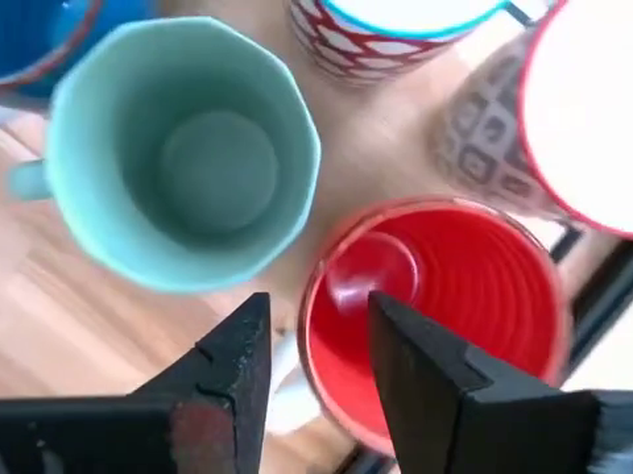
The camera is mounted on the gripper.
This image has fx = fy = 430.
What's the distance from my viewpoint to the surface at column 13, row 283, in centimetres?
26.7 centimetres
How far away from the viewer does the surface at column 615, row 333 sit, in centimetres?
28.2 centimetres
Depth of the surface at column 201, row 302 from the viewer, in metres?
0.280 metres
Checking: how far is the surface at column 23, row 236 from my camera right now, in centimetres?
26.5 centimetres
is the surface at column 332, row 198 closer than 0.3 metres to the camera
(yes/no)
yes
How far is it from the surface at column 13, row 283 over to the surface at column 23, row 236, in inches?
1.3 inches
